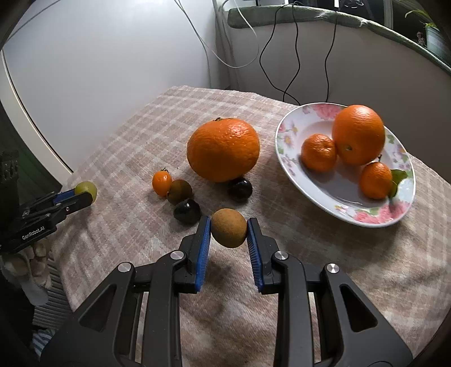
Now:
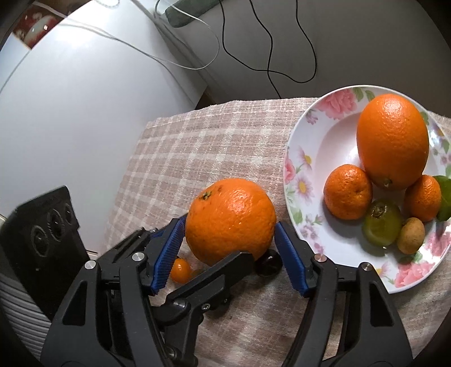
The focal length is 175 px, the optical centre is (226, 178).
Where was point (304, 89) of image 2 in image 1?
hidden
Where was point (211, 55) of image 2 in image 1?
[245, 61]
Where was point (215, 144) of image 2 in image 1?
[228, 112]
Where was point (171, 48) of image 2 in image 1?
[217, 41]
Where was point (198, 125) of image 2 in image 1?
[218, 98]
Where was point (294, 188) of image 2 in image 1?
[282, 137]
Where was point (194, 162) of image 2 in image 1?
[207, 118]
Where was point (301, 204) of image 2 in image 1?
[284, 147]
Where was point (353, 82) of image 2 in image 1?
hidden
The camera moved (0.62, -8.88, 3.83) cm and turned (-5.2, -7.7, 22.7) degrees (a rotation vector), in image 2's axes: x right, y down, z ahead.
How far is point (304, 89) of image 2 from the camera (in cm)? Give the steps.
Match in image 1: hidden, so can't triangulate
Depth ≈ 44.0 cm
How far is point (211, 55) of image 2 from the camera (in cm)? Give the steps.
Match in image 1: (245, 61)
Lens distortion: too large to triangulate
Depth ≈ 43.1 cm
